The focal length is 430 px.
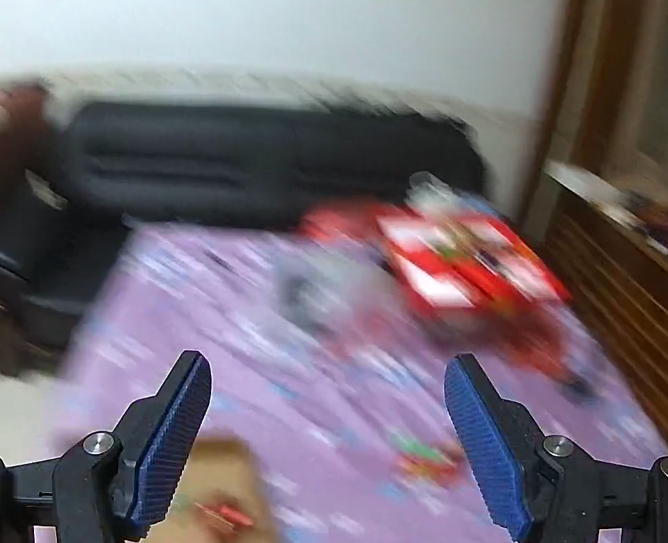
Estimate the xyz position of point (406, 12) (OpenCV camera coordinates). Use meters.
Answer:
(0.320, -1.120, 1.597)

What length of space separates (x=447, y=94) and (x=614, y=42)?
2.712 ft

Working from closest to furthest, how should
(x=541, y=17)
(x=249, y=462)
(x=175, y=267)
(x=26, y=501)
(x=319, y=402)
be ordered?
(x=26, y=501)
(x=249, y=462)
(x=319, y=402)
(x=175, y=267)
(x=541, y=17)

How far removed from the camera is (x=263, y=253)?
849 mm

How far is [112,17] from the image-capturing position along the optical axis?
1.406 metres

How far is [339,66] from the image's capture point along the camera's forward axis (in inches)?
66.88

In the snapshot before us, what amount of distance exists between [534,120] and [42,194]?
230.8cm

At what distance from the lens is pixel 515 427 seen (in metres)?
0.082

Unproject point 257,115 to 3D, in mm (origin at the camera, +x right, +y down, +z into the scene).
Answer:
(-301, -618, 1607)

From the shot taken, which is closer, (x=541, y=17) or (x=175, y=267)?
(x=175, y=267)

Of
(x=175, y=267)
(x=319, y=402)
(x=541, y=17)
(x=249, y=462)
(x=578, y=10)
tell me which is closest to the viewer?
(x=249, y=462)

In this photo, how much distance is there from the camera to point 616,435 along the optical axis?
0.542 m

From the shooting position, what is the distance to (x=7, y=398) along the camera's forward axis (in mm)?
1176

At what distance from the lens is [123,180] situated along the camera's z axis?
149.8cm

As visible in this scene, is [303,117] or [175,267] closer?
[175,267]

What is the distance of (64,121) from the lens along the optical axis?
1417 mm

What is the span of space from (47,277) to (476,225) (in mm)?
1288

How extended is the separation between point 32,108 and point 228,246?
1275mm

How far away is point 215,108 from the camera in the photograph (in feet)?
5.233

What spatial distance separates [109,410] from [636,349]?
1379mm

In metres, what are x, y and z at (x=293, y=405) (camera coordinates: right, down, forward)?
(-0.052, 0.174, 0.538)

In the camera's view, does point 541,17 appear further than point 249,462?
Yes

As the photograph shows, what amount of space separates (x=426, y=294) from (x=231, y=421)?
31.5 cm
